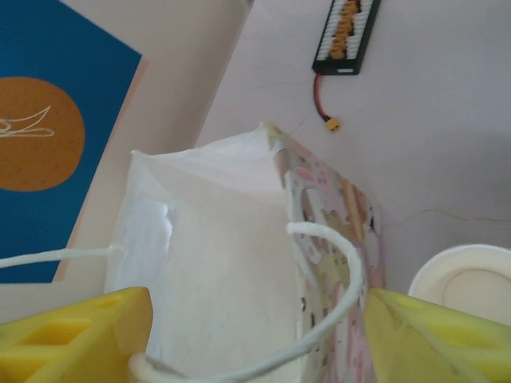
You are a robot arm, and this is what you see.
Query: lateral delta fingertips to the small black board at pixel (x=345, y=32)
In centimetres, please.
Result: 12.2cm to the right
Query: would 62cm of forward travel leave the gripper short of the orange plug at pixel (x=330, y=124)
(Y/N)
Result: N
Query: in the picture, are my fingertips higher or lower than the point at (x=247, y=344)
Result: Higher
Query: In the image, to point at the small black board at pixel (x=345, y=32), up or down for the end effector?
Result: Up
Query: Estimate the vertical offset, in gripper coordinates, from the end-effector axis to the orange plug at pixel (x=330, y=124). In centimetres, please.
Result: 3.8cm down
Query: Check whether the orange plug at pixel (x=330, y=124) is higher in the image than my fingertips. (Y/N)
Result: Y
